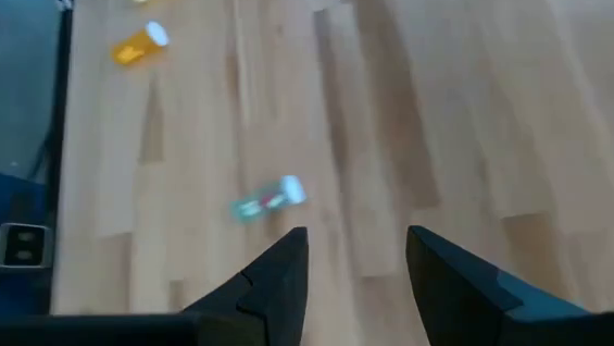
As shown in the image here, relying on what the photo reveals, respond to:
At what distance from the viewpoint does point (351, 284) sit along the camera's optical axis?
29.9 cm

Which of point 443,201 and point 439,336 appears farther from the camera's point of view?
point 443,201

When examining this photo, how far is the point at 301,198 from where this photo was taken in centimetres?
32.9

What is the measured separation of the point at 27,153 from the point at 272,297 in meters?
0.491

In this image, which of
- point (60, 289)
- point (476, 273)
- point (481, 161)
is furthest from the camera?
point (60, 289)

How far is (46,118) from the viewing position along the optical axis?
0.449 metres

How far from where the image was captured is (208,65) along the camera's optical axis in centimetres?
40.1

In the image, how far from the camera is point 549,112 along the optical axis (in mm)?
288

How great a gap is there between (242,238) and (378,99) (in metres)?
0.186

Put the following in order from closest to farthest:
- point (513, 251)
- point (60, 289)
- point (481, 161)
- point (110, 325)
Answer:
1. point (110, 325)
2. point (513, 251)
3. point (481, 161)
4. point (60, 289)

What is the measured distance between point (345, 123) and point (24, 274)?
352 millimetres

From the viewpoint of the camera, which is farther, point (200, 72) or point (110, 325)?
point (200, 72)

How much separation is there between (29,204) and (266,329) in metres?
0.441

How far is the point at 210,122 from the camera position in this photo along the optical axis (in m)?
0.381

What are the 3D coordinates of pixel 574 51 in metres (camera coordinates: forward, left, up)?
(0.295, -0.237, 0.107)

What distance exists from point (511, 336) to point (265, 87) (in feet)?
1.142

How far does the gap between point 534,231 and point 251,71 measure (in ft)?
1.016

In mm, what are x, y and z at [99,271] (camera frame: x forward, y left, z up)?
(372, 213, -102)

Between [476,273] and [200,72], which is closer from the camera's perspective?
[476,273]

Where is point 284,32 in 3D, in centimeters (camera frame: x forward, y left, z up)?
(38.5, 2.4, 15.2)

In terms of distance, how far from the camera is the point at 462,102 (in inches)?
12.27

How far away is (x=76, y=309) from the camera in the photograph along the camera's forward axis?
0.368 meters

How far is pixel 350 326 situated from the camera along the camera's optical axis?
290 mm
